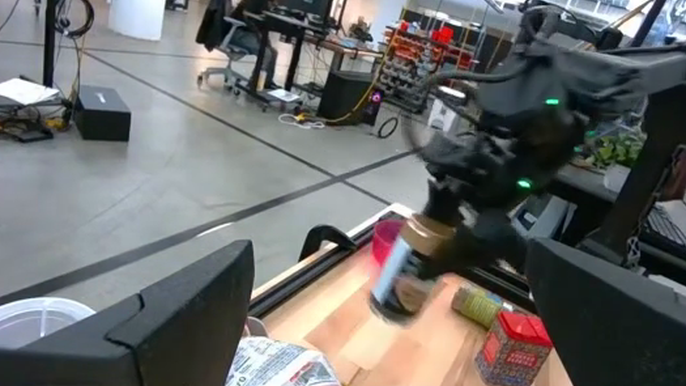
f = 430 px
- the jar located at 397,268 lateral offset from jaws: Right 3.5 cm.
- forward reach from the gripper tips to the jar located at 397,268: 28.3 cm.
